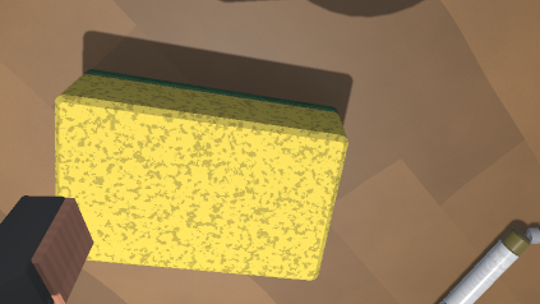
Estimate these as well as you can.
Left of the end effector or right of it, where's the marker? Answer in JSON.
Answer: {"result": "right"}
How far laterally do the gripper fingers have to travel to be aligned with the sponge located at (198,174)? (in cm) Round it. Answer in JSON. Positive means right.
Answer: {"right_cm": -5}
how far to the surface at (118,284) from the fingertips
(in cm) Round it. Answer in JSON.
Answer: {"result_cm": 17}
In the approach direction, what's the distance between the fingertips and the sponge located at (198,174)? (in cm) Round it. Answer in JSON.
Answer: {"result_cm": 6}
